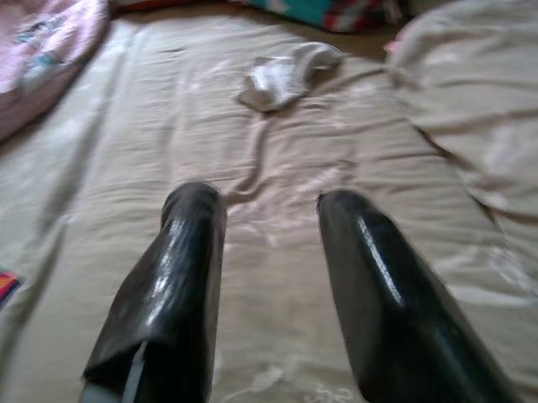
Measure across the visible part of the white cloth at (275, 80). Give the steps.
Physical size ≈ 15.7 cm
Edges: (247, 106), (319, 42)
Size in pixels = √((319 − 247)² + (106 − 42)²) = 96 px
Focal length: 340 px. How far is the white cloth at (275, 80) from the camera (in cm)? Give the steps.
Distance = focal length × physical size ÷ size in pixels = 340 × 15.7 ÷ 96 = 55.6 cm
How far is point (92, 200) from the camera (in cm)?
43.0
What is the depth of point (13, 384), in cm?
29.0
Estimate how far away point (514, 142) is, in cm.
27.7
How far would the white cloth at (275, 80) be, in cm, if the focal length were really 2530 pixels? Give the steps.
Distance = focal length × physical size ÷ size in pixels = 2530 × 15.7 ÷ 96 = 413.8 cm
